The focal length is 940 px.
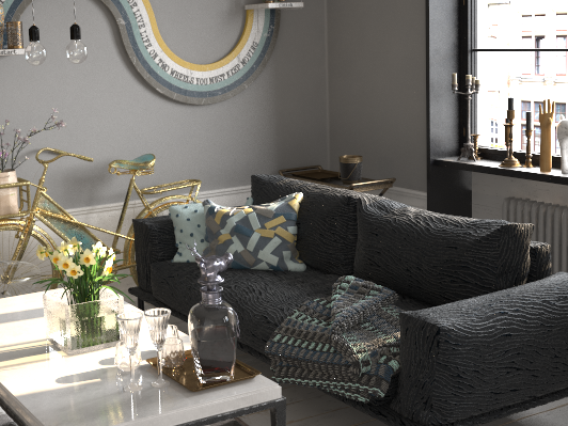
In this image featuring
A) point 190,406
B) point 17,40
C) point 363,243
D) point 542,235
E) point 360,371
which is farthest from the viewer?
point 542,235

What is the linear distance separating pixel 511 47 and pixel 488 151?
41.5 m

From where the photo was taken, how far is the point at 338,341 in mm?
3489

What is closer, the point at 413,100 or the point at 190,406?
the point at 190,406

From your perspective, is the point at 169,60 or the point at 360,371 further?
the point at 169,60

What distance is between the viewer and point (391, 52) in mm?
5624

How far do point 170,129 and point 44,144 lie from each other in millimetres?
794

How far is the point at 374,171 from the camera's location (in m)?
5.90

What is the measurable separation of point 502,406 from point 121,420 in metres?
1.45

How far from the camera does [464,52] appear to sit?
17.8 ft

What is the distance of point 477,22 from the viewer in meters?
5.52

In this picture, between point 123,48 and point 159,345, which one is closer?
point 159,345

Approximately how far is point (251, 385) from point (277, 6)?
10.5ft

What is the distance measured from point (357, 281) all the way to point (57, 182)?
6.81ft

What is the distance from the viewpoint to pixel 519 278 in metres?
3.76

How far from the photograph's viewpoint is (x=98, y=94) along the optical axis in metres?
5.27

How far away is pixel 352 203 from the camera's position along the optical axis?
442 cm

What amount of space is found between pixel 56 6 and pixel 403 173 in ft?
7.33

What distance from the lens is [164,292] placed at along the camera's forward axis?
4.62m

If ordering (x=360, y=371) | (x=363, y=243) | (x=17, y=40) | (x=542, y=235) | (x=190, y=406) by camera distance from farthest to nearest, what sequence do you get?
(x=542, y=235)
(x=17, y=40)
(x=363, y=243)
(x=360, y=371)
(x=190, y=406)

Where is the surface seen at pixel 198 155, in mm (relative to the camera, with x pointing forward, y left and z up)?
(5696, 520, 349)

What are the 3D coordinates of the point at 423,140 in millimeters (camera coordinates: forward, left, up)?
(5506, -790, 419)

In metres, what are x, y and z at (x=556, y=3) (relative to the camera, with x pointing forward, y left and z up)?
(42.72, -11.95, 9.26)
